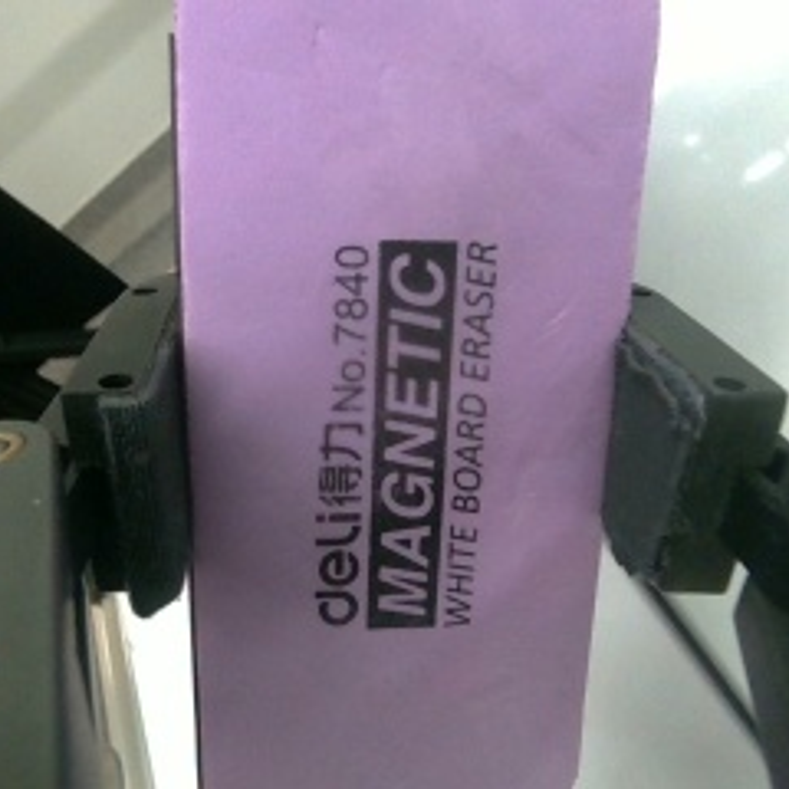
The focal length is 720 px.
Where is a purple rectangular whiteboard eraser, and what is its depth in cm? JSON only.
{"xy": [412, 136], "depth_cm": 8.6}
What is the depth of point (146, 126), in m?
1.53
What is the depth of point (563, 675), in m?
0.10
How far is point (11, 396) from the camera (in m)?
1.32
